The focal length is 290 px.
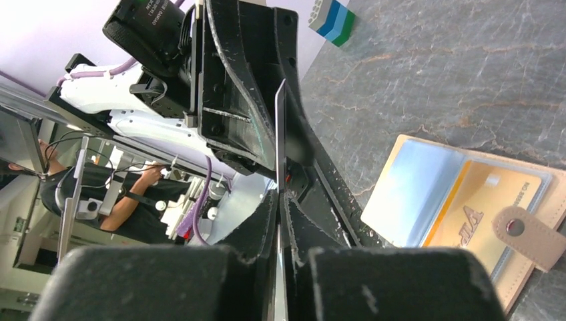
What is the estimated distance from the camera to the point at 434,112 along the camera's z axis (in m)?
0.294

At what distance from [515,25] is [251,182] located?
56.7cm

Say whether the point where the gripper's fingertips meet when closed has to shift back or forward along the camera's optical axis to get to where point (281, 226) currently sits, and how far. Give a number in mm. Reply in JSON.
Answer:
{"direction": "back", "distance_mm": 54}

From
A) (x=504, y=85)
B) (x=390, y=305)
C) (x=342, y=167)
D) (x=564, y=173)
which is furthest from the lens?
(x=342, y=167)

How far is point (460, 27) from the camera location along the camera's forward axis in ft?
1.008

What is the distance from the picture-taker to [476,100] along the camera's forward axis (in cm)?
25.6

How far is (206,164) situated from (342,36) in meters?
0.490

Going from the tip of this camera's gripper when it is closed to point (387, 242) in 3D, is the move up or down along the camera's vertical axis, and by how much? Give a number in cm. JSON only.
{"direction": "down", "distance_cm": 6.1}

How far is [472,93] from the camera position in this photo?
0.262 meters

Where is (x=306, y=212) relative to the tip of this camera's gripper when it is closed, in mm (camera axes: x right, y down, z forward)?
(39, 60, 284)

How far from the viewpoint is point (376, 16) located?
0.488 metres

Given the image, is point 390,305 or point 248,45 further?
point 248,45

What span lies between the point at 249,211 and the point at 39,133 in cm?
57.3

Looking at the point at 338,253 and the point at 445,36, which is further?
the point at 445,36

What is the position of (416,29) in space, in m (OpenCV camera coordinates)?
(0.177, -0.173, 0.376)

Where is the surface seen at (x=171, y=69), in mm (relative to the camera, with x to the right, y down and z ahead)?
(-108, -91, 283)

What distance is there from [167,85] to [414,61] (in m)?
0.292

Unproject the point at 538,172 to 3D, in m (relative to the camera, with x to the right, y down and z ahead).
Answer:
(0.171, 0.007, 0.190)

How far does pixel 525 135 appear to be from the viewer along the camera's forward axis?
209mm

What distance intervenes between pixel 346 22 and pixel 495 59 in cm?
35.5

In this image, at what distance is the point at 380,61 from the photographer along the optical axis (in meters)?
0.422

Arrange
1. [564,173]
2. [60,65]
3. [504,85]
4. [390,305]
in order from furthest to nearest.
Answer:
[60,65] > [504,85] > [564,173] > [390,305]

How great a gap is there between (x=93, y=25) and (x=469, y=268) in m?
0.777

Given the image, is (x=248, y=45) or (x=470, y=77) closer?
(x=248, y=45)

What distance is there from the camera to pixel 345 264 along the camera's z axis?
3.2 centimetres

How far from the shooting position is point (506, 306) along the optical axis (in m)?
0.177

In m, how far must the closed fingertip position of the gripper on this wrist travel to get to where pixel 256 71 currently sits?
0.098
